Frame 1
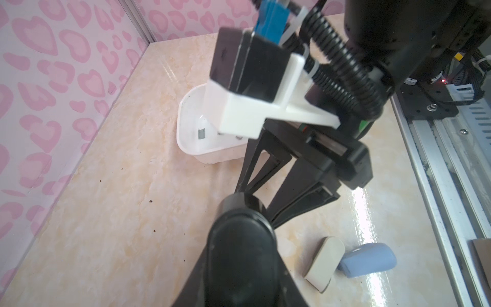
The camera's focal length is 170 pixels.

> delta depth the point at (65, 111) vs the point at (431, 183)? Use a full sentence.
The additional distance from the camera to the point at (65, 111), beyond the point at (431, 183), is 6.9 inches.
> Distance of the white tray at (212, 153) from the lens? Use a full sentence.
Looking through the camera, the white tray at (212, 153) is about 11.7 inches away.
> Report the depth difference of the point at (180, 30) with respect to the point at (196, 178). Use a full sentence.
Relative to the point at (196, 178), the point at (180, 30) is further back by 12.1 inches.
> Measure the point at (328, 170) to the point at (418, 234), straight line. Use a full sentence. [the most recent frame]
Measured in 3D, the distance from the point at (328, 170) to the point at (418, 234) is 9.4 inches.
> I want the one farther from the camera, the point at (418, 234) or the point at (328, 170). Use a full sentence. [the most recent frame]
Checking the point at (418, 234) against the point at (328, 170), the farther from the camera turns out to be the point at (418, 234).
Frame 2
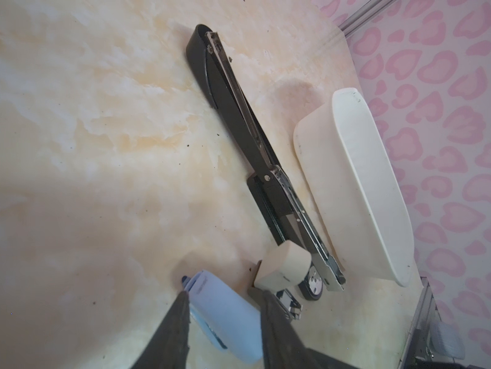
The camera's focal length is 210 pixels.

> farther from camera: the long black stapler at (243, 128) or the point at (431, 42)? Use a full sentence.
For the long black stapler at (243, 128) versus the point at (431, 42), the deeper object is the point at (431, 42).
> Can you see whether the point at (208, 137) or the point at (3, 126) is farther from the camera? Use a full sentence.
Between the point at (208, 137) and the point at (3, 126), the greater distance from the camera belongs to the point at (208, 137).
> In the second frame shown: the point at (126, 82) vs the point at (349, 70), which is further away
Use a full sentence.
Ranking the point at (126, 82) and the point at (349, 70) by depth, the farther comes out as the point at (349, 70).
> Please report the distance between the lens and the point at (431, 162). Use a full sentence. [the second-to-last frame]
The depth of the point at (431, 162) is 10.6 inches.
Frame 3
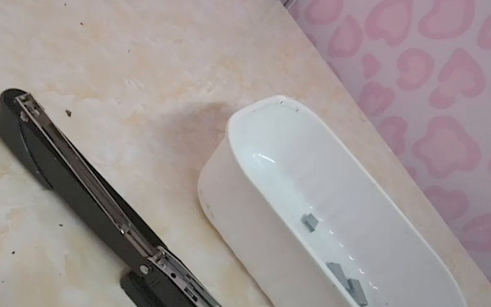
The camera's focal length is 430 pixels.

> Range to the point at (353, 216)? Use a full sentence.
From the viewpoint of this photo, the point at (353, 216) is 17.8 inches away.
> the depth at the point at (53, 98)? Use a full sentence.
The range from the camera to the point at (53, 98) is 12.7 inches.
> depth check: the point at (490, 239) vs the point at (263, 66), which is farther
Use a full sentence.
Of the point at (490, 239) and the point at (263, 66), the camera is farther from the point at (490, 239).
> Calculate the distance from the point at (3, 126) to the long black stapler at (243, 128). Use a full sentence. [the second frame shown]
A straight line from the point at (3, 126) to the long black stapler at (243, 128) would be 6.4 inches long.
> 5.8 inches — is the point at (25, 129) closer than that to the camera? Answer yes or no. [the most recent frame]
No
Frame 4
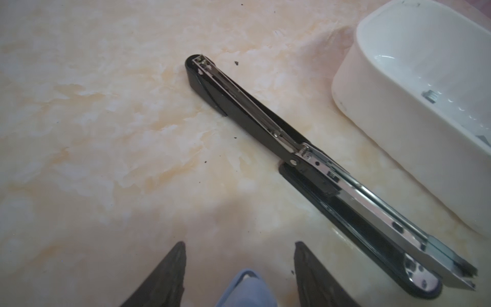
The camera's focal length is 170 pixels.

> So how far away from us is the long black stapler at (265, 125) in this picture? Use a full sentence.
The distance between the lens and the long black stapler at (265, 125) is 6.1 inches.
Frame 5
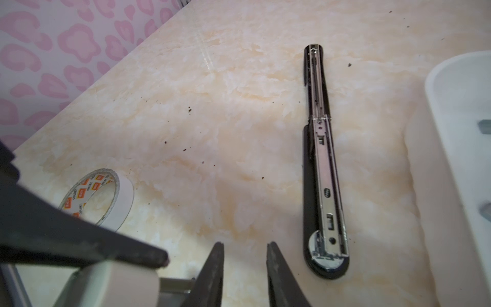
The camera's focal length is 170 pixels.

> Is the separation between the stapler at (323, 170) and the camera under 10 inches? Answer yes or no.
Yes
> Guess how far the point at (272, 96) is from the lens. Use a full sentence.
The camera sees the point at (272, 96) at a depth of 10.7 inches.
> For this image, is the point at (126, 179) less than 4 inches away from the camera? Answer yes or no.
No
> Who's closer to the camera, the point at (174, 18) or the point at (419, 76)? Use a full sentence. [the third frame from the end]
Between the point at (419, 76) and the point at (174, 18), the nearer to the camera turns out to be the point at (174, 18).
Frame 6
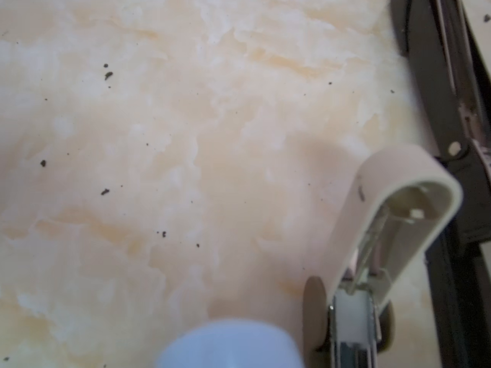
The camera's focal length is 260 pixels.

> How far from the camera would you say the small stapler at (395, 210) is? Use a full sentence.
The camera depth at the small stapler at (395, 210) is 2.9 inches.
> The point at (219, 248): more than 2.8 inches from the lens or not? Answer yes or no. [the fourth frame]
Yes
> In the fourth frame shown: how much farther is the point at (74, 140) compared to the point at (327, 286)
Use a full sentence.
The difference in camera distance, the point at (74, 140) minus the point at (327, 286), is 3.8 inches.
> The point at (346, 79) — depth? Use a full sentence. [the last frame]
The point at (346, 79) is at a depth of 7.0 inches.
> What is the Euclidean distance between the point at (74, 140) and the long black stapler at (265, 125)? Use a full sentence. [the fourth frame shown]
The distance separating the point at (74, 140) and the long black stapler at (265, 125) is roughly 6.9 inches.
